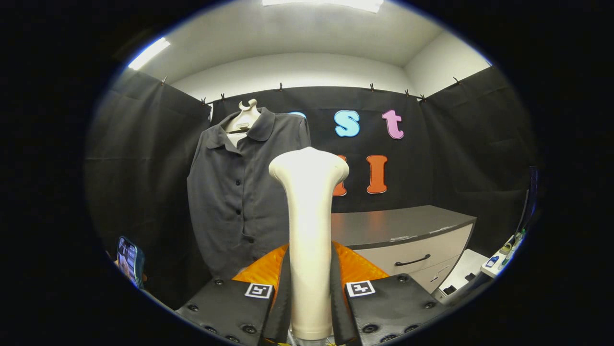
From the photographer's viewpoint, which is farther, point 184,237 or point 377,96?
point 377,96

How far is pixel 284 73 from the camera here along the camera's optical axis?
165.9cm

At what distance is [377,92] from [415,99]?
451 millimetres

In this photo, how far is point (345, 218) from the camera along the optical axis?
1.930ft

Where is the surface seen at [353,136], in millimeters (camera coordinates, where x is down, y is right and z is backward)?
(-374, 320, -1135)

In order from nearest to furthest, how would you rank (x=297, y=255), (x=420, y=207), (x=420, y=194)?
(x=297, y=255), (x=420, y=207), (x=420, y=194)

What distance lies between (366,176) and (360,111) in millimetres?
620

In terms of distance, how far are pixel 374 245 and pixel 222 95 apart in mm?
1850

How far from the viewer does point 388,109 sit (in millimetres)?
1143

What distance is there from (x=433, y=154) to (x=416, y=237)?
1202mm

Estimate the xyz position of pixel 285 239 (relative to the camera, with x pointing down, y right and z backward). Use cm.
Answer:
(19.6, -7.4, -41.8)

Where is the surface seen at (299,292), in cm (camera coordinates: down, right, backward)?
(9.2, -0.8, -8.3)

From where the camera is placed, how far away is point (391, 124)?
3.714 feet

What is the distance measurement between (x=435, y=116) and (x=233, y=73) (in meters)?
2.714

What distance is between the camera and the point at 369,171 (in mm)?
1125

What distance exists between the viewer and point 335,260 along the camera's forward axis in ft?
0.335

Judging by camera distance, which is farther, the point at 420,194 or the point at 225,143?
the point at 420,194

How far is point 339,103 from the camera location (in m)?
1.161

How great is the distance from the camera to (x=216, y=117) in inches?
48.35

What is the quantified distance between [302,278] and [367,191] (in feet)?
3.664

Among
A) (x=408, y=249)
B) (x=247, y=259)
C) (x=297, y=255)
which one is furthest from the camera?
(x=247, y=259)

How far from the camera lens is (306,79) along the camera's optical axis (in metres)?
1.657

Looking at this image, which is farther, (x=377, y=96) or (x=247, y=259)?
(x=377, y=96)
